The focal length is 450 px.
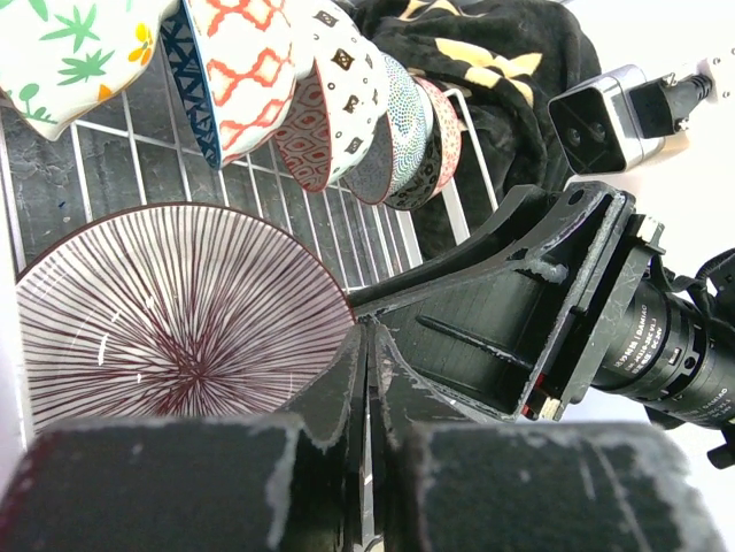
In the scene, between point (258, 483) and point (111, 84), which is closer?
point (258, 483)

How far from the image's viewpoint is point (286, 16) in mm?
181

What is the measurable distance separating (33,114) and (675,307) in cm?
25.3

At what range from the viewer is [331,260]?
411 mm

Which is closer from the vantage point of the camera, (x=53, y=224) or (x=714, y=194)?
(x=53, y=224)

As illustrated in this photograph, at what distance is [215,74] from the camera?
0.162 meters

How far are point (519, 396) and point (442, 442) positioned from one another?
15.5 centimetres

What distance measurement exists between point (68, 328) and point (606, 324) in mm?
195

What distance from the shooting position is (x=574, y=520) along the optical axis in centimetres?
2.9

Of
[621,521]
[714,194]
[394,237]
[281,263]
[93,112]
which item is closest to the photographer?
[621,521]

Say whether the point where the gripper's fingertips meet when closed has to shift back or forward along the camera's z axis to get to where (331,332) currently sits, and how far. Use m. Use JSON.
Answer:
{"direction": "forward", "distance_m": 0.033}

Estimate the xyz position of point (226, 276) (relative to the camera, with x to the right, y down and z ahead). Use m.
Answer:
(-0.057, 0.001, 0.174)

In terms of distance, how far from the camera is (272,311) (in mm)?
181

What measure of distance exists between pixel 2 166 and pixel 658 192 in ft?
2.447

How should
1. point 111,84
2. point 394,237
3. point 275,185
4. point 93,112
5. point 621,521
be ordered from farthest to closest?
point 394,237, point 275,185, point 93,112, point 111,84, point 621,521

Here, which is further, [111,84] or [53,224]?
[53,224]

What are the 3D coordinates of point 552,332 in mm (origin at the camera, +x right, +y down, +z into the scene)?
(70, 23, 175)

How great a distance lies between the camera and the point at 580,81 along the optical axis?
21.61 inches

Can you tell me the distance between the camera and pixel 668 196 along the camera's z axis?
0.650 meters

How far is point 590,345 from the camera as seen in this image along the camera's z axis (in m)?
0.173

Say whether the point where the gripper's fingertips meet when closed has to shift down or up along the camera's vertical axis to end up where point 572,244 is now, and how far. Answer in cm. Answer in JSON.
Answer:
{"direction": "up", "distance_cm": 3.1}

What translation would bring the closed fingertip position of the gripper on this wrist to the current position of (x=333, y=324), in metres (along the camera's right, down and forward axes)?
(-0.014, 0.001, 0.033)

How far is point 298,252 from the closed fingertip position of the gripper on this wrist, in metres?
0.050

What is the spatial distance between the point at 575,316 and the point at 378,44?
468 mm

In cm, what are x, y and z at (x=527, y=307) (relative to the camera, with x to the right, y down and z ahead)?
(6.3, 1.3, 18.3)

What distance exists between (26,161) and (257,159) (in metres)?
0.171

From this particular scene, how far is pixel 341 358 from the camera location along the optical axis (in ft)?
0.361
